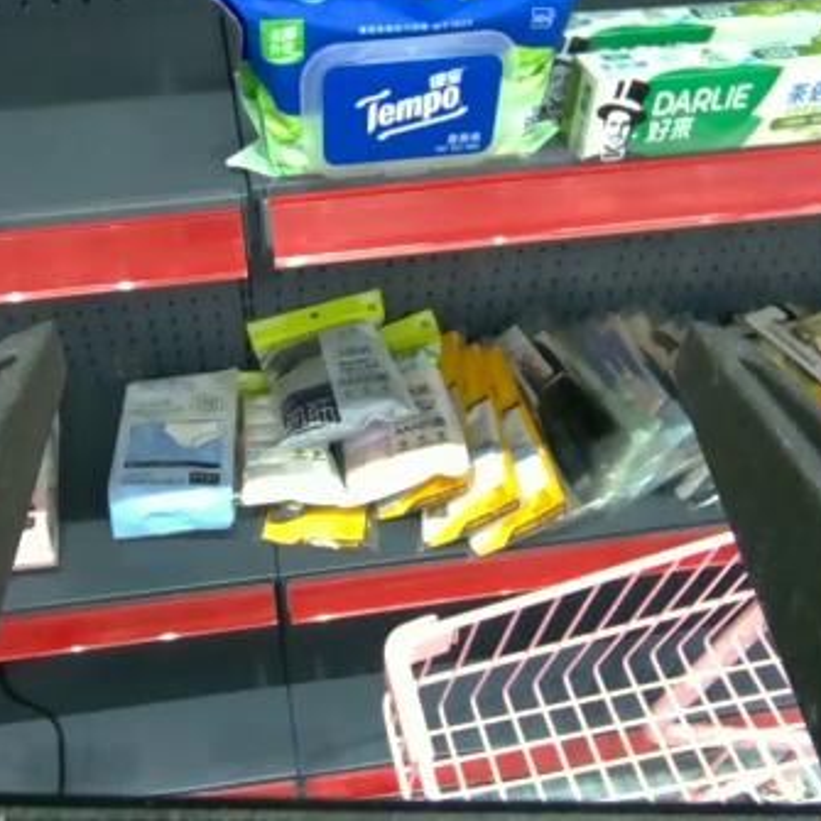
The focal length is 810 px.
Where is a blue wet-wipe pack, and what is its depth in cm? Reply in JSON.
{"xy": [395, 64], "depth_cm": 40.8}
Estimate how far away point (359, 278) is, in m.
0.89
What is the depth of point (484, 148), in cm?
44.7
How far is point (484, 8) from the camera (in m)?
0.40
